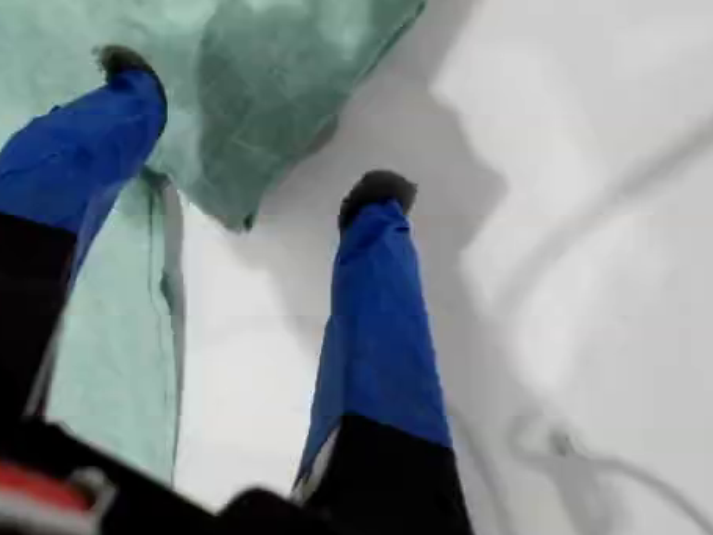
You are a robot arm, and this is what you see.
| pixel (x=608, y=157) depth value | 17 centimetres |
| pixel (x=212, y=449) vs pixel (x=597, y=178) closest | Pixel (x=597, y=178) |
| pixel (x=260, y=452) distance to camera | 28 centimetres |
